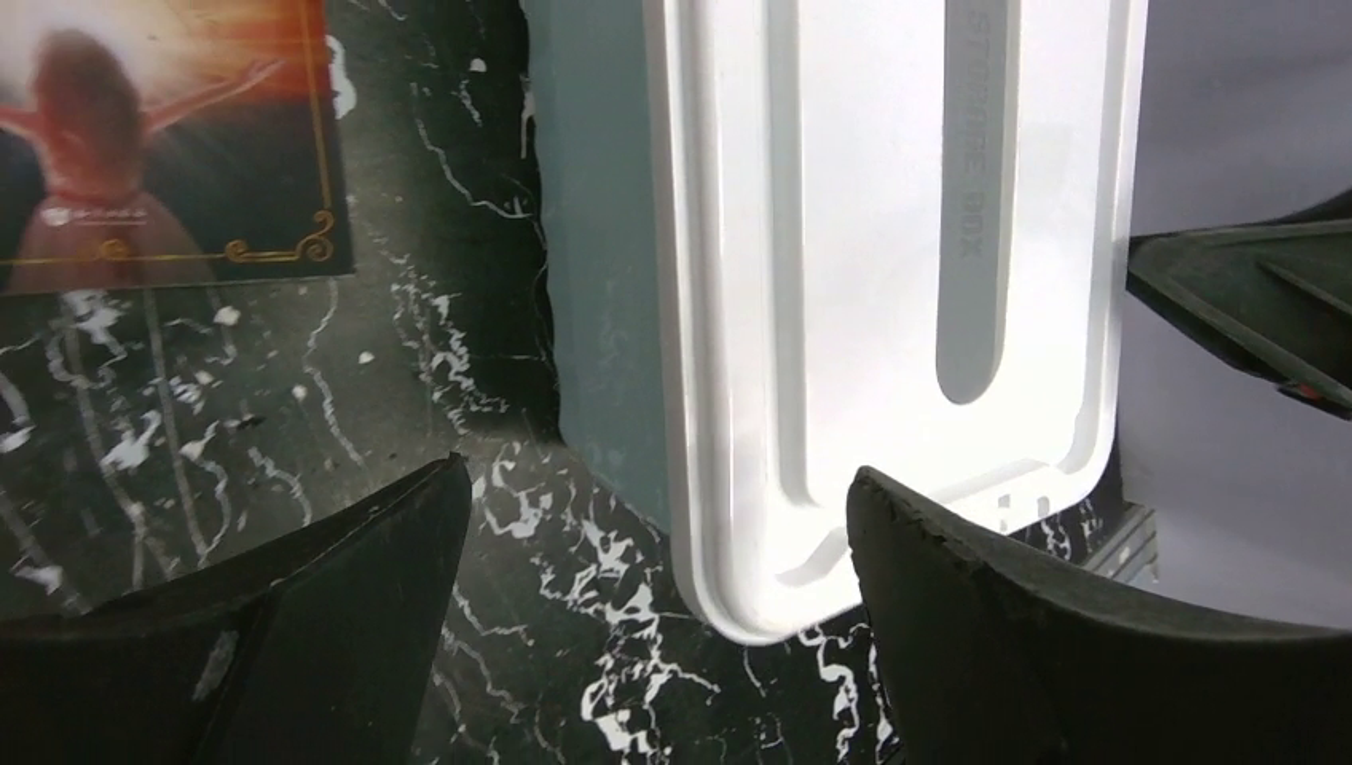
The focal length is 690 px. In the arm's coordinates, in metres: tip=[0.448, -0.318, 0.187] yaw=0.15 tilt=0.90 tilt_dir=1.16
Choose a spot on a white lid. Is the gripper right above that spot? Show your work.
White lid: at (809, 187)
Going straight down, the gripper lands at: (433, 380)
Error right in the image ≈ 0.052 m
Error up in the image ≈ 0.065 m
Image right, in the arm's axes = (cos(yaw), sin(yaw)) = (cos(0.15), sin(0.15)) = (0.989, 0.149)
Image up, in the arm's axes = (-sin(yaw), cos(yaw)) = (-0.149, 0.989)
Move = error right × image right + error up × image up = 0.052 × (0.989, 0.149) + 0.065 × (-0.149, 0.989) = (0.042, 0.072) m
New position = tip + move = (0.448, -0.318) + (0.042, 0.072) = (0.490, -0.246) m
Length of the move = √(0.042² + 0.072²) = 0.083 m
Lined up (within 0.02 m)? 0.083 ≥ 0.02, so no
